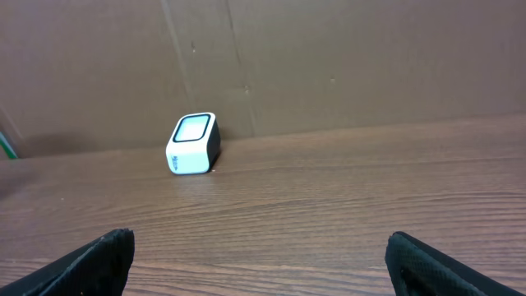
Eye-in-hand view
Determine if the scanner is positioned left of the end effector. Yes.
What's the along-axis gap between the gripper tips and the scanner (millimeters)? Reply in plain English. Roughly 403 mm ahead of the tips.
